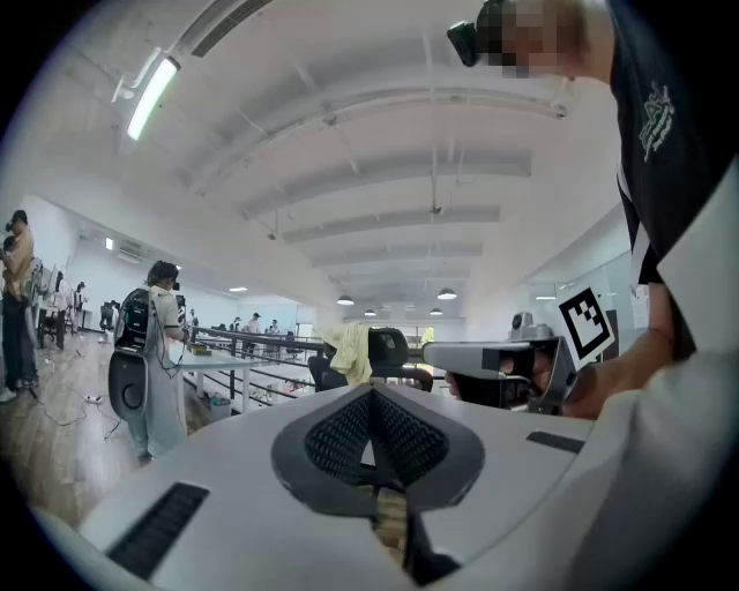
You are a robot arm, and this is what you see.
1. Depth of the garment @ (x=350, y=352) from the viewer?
I'd estimate 19.0 inches.
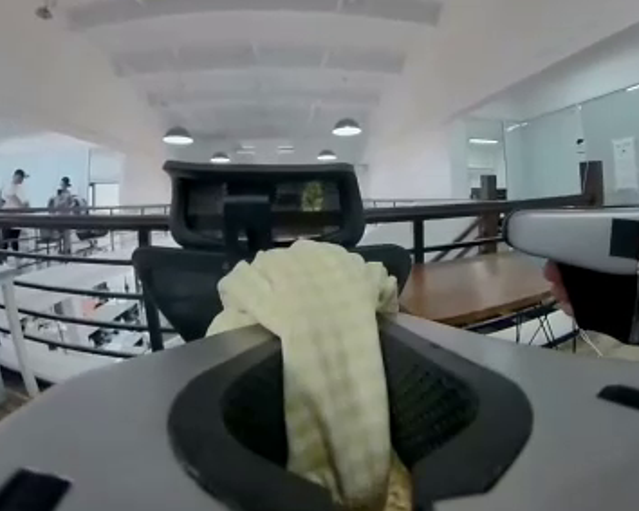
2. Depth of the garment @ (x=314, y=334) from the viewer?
I'd estimate 4.0 inches.
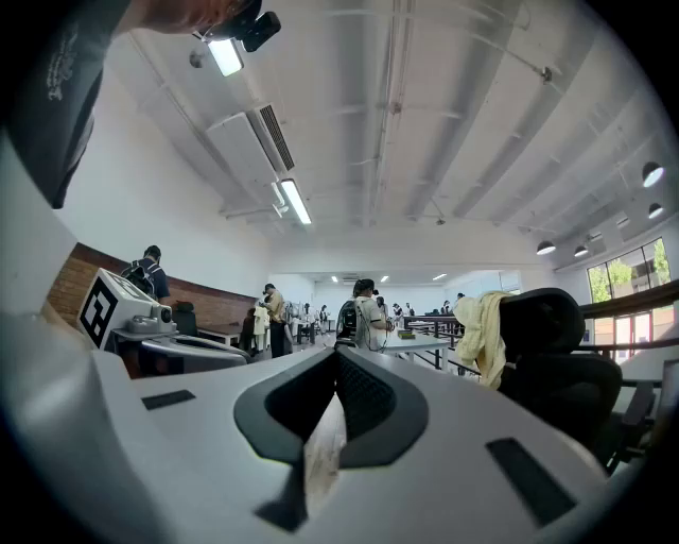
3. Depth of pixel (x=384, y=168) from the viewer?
I'd estimate 97.3 inches.
